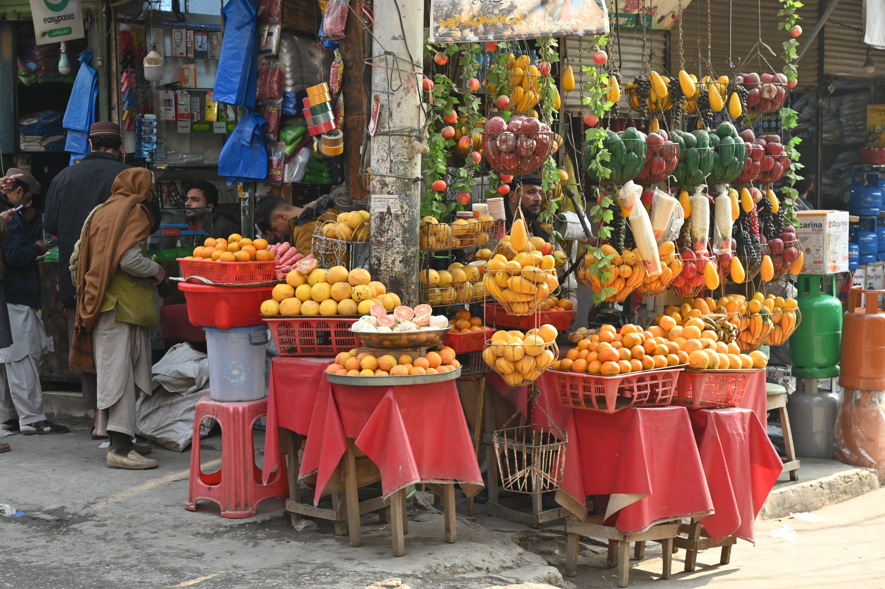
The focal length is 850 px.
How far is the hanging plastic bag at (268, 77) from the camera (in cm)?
679.3
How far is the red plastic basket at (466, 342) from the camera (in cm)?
520.7
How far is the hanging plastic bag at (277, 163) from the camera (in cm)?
682.0
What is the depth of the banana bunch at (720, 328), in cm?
534.0
